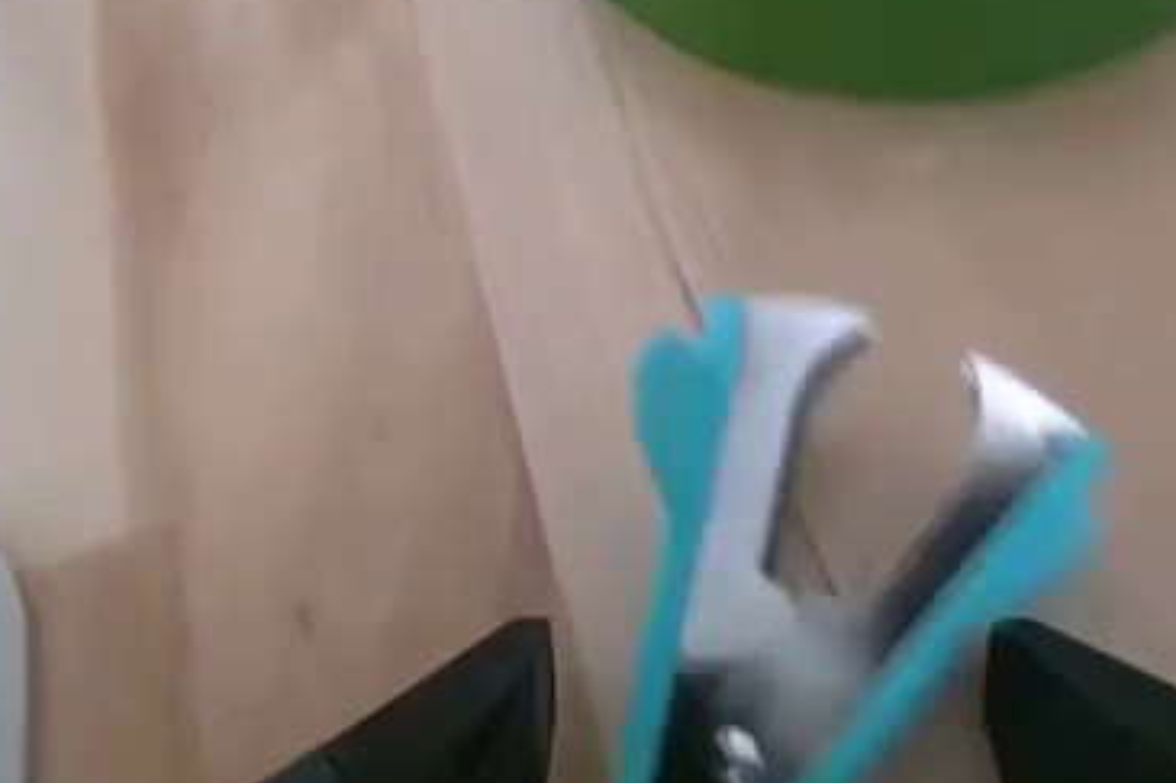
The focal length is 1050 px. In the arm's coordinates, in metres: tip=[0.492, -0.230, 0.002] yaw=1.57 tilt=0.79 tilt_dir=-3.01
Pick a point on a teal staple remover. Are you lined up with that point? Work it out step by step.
Teal staple remover: at (787, 678)
Where the gripper would land if lowered straight down: (782, 671)
Gap right in the image ≈ 0.001 m
Gap up in the image ≈ -0.004 m
Image right, in the arm's axes = (cos(yaw), sin(yaw)) = (cos(1.57), sin(1.57)) = (0.001, 1.000)
Image up, in the arm's axes = (-sin(yaw), cos(yaw)) = (-1.000, 0.001)
Move = gap right * image right + gap up * image up = 0.001 * (0.001, 1.000) + (-0.004) * (-1.000, 0.001) = (0.004, 0.001) m
Target = tip + move = (0.492, -0.230) + (0.004, 0.001) = (0.496, -0.229) m
Length of the move = sqrt(0.004^2 + 0.001^2) = 0.004 m
Lined up (within 0.02 m)? 0.004 < 0.02, so yes
